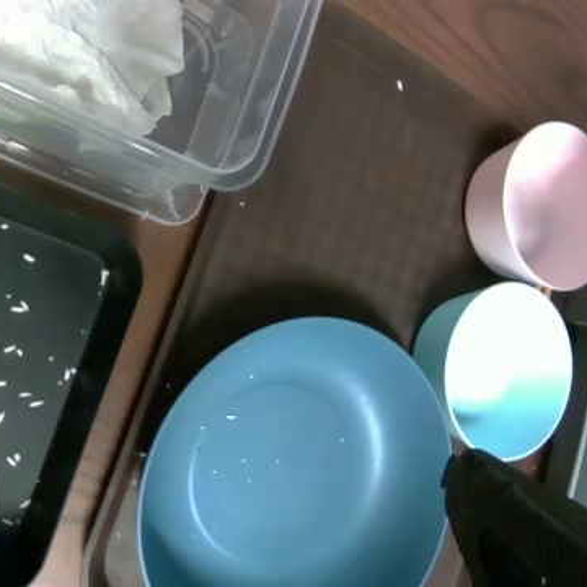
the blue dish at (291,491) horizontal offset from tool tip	47 mm to the right.
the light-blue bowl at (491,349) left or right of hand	Right.
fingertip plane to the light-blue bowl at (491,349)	265 mm.
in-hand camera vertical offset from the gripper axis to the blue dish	187 mm down.
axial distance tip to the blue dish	176 mm.
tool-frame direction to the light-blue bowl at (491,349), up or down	Down.
